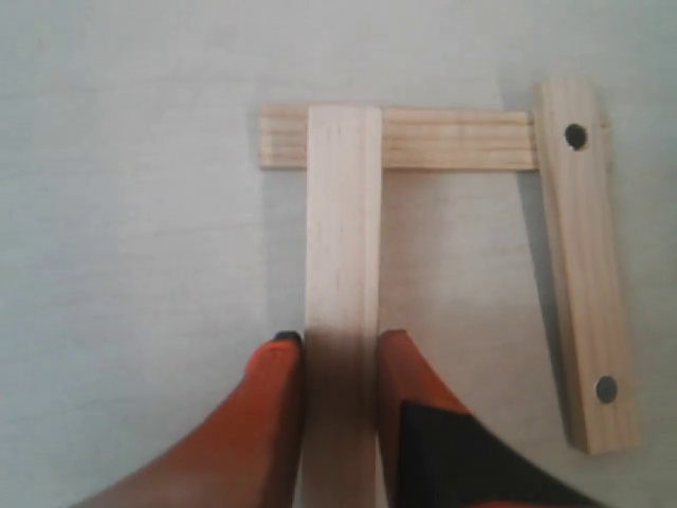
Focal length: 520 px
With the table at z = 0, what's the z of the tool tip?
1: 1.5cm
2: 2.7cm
2
